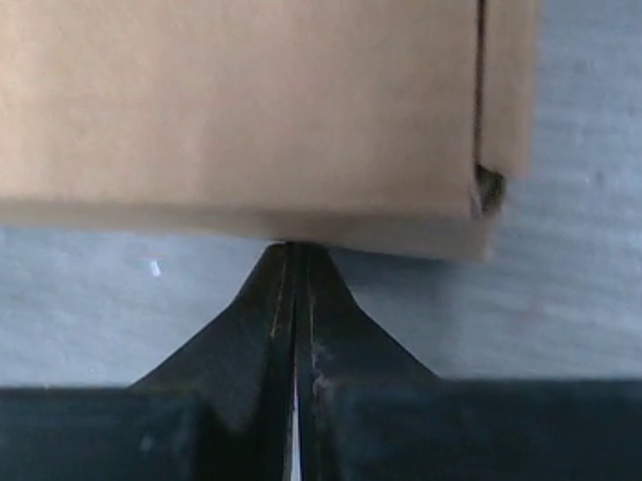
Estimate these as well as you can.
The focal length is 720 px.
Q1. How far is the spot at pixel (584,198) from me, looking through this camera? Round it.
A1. 14 centimetres

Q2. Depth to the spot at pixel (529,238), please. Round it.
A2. 14 centimetres

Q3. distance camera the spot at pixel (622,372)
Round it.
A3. 14 centimetres

